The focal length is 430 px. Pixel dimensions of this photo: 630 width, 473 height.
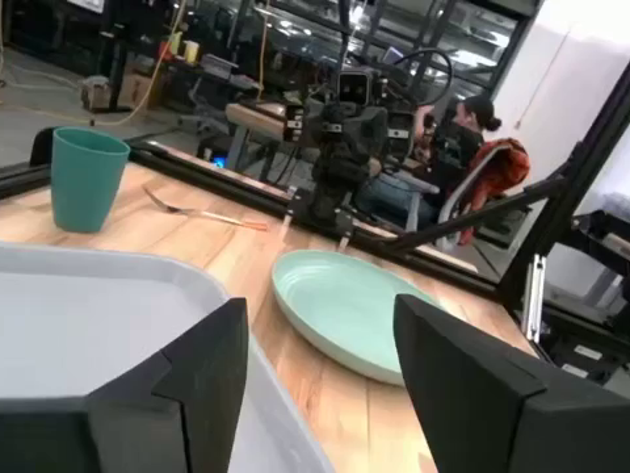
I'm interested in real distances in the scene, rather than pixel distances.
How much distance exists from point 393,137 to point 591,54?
5015 mm

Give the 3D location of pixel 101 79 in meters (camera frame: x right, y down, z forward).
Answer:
(-2.476, -1.821, 4.736)

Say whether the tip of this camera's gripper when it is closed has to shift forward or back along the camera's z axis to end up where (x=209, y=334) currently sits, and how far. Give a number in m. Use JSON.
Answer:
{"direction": "back", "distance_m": 0.030}

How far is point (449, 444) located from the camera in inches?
3.17

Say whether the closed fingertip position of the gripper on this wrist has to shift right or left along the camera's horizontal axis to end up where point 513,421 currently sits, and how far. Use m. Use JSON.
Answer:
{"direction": "right", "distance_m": 0.027}

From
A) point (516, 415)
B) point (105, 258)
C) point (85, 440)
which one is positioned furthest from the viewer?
point (105, 258)

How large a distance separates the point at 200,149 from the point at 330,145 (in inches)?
100.35

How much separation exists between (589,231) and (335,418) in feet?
2.225

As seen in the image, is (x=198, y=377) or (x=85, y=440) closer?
(x=85, y=440)

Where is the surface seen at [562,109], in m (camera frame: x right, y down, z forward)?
(2.577, -1.326, 4.655)

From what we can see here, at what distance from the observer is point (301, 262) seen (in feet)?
1.871

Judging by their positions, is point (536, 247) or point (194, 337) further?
point (536, 247)

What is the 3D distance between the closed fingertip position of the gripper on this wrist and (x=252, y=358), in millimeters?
268

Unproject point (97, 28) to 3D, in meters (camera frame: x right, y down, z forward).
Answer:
(-2.548, -2.441, 4.779)

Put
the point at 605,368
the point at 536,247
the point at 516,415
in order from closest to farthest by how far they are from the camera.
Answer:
the point at 516,415, the point at 536,247, the point at 605,368

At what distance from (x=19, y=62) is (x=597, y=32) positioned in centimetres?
638.2

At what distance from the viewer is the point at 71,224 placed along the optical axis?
17.83 inches

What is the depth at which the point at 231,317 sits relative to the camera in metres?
0.090

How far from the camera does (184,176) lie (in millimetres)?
767

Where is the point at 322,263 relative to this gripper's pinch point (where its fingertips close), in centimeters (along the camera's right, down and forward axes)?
(0.8, 1.8, 49.1)

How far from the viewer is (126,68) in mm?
4766

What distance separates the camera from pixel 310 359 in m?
0.418

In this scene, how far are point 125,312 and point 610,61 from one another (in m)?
5.403

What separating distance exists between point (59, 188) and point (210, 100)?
16.249ft

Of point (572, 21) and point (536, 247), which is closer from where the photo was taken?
point (536, 247)

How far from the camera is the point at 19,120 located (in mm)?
3447

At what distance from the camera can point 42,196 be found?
505 mm
